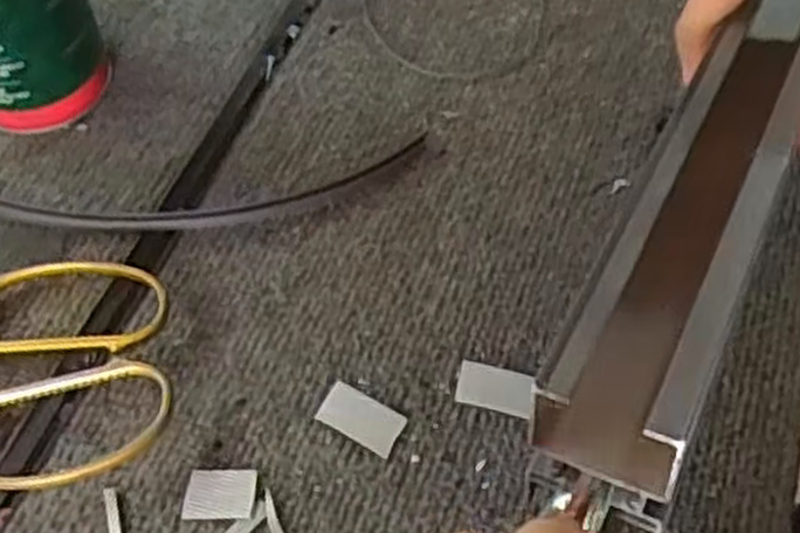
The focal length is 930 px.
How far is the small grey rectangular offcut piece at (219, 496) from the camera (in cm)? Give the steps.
Edges: (183, 495), (257, 495)
True span: about 2.6 cm
Span in pixels = 257 - 183 = 74 px
Depth = focal length * true span / span in pixels = 930 * 2.6 / 74 = 32.7 cm
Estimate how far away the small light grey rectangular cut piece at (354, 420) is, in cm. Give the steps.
Edges: (324, 397), (397, 440)
True span: about 3.1 cm
Span in pixels = sqrt((397 - 324)^2 + (440 - 397)^2) = 85 px
Depth = focal length * true span / span in pixels = 930 * 3.1 / 85 = 33.9 cm
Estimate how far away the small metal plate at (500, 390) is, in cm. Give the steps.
Edges: (456, 380), (534, 402)
True span: about 3.0 cm
Span in pixels = sqrt((534 - 456)^2 + (402 - 380)^2) = 81 px
Depth = focal length * true span / span in pixels = 930 * 3.0 / 81 = 34.4 cm
